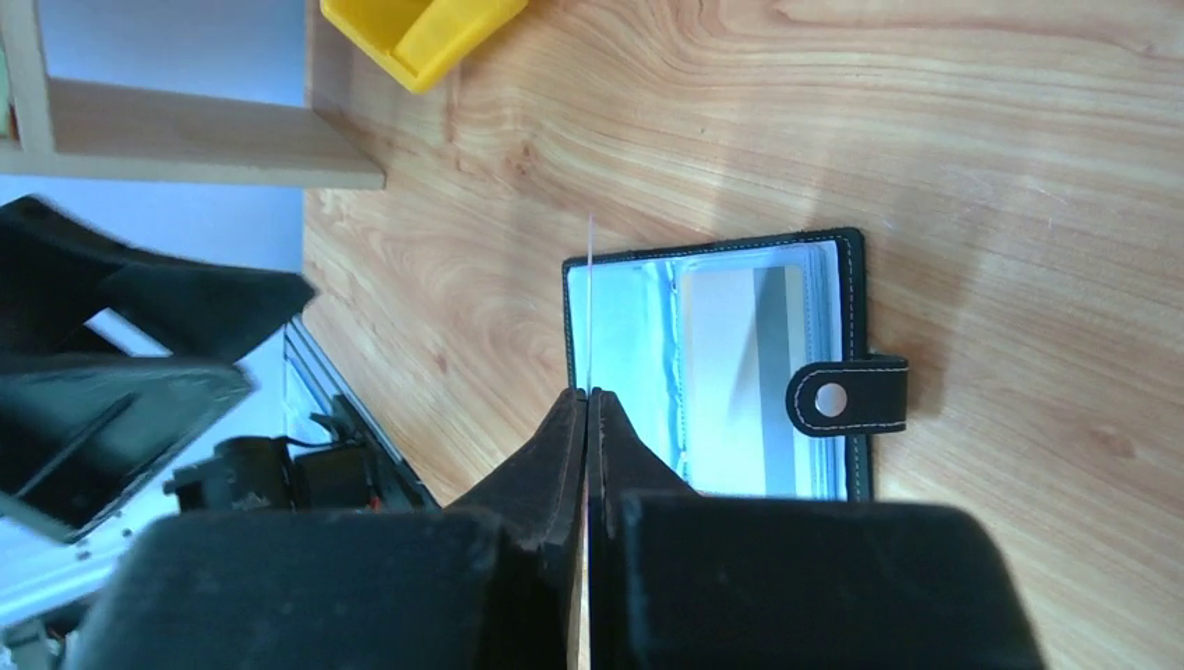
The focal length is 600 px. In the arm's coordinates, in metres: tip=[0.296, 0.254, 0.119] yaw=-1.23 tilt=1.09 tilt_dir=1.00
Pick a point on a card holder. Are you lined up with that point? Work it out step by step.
Card holder: at (725, 334)
Where the gripper would land if lowered straight down: (779, 364)
Gap right in the picture ≈ -0.023 m
Gap up in the picture ≈ 0.009 m
Picture right, in the arm's axes = (cos(yaw), sin(yaw)) = (cos(-1.23), sin(-1.23)) = (0.334, -0.942)
Picture up, in the arm's axes = (-sin(yaw), cos(yaw)) = (0.942, 0.334)
Move = gap right · picture right + gap up · picture up = -0.023 · (0.334, -0.942) + 0.009 · (0.942, 0.334) = (0.001, 0.025) m
Target = tip + move = (0.296, 0.254) + (0.001, 0.025) = (0.297, 0.279) m
Distance to move = √(0.001² + 0.025²) = 0.025 m
Lined up (within 0.02 m)? 0.025 ≥ 0.02, so no
